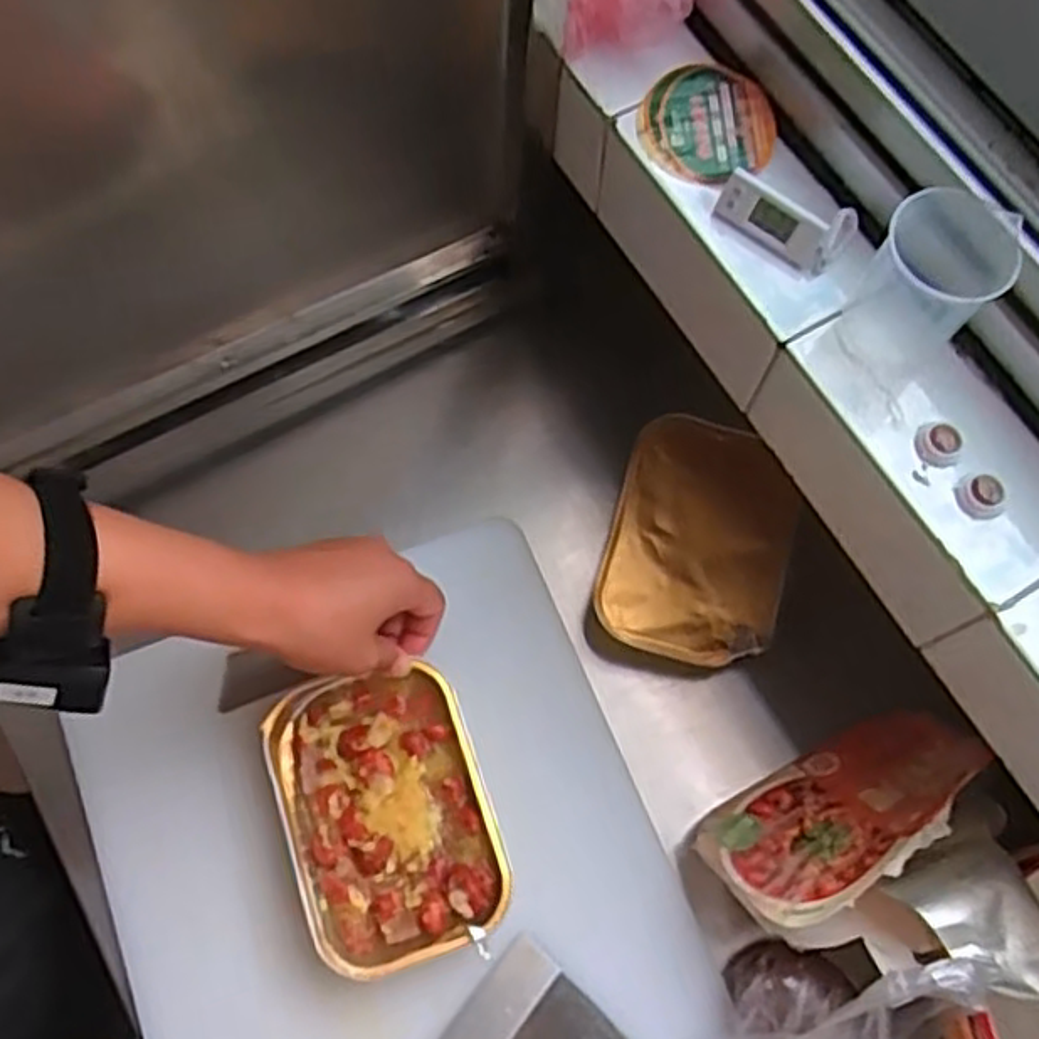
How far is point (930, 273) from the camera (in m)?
0.397
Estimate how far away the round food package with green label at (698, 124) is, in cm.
48.5
